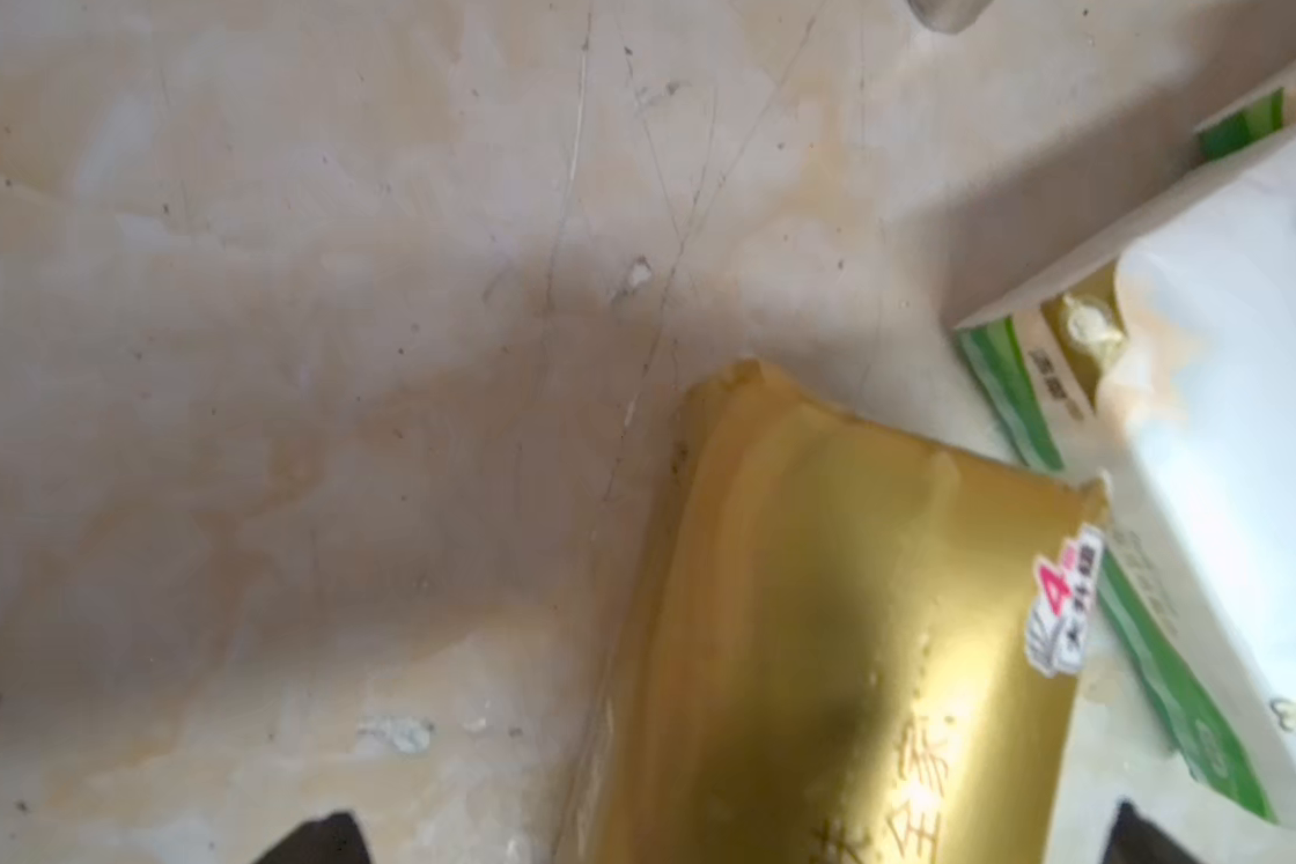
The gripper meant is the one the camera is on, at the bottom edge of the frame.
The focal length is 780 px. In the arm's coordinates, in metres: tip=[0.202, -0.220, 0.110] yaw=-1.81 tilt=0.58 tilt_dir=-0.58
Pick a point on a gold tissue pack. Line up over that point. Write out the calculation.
Gold tissue pack: pixel (811, 807)
Going straight down, the gripper lands at: (674, 768)
Gap right in the picture ~ 0.021 m
Gap up in the picture ~ -0.005 m
Picture right, in the arm's axes = (cos(yaw), sin(yaw)) = (cos(-1.81), sin(-1.81)) = (-0.237, -0.972)
Picture up, in the arm's axes = (-sin(yaw), cos(yaw)) = (0.972, -0.237)
Move = gap right * picture right + gap up * picture up = 0.021 * (-0.237, -0.972) + (-0.005) * (0.972, -0.237) = (-0.010, -0.019) m
Target = tip + move = (0.202, -0.220) + (-0.010, -0.019) = (0.192, -0.239) m
Length of the move = sqrt((-0.010)**2 + (-0.019)**2) = 0.021 m
Already lined up (within 0.02 m)? 0.021 >= 0.02, so no
